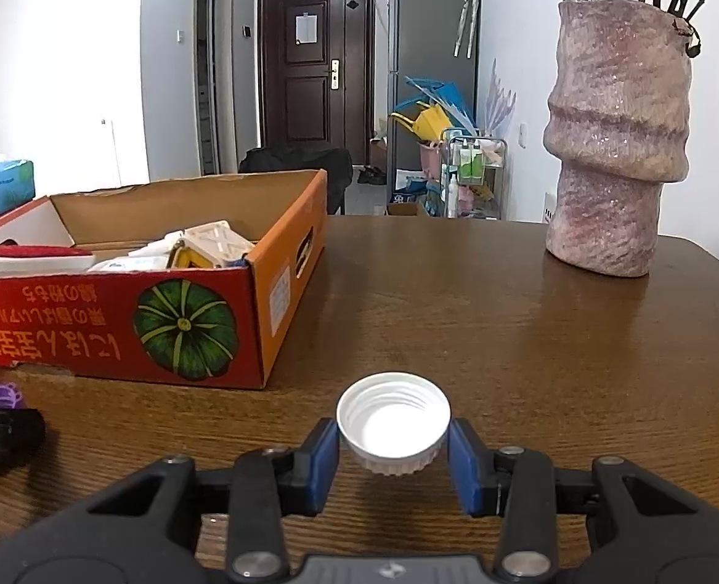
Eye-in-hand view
Between the spot at (x=174, y=6) and the spot at (x=651, y=374), which is nearer the lens? Tell me briefly.
Closer: the spot at (x=651, y=374)
Depth reading at the spot at (x=299, y=73) (inches)? Tell me briefly.
Roughly 165.0 inches from the viewpoint.
From the viewpoint of this shot, is the spot at (x=267, y=421) under 5.4 inches away? (yes/no)
No
Work out how far the spot at (x=286, y=27) is from the camera's viewpoint. (Unit: inches) Tell me briefly.
The depth is 157.0 inches.
which is nearer, the spot at (x=67, y=291) or the spot at (x=506, y=341)
Tell me briefly.
The spot at (x=67, y=291), by the look of it.
Roughly how far is the spot at (x=267, y=421) from the spot at (x=67, y=291) in the actual scene (inches)? Tell me briefly.
That's roughly 5.1 inches.
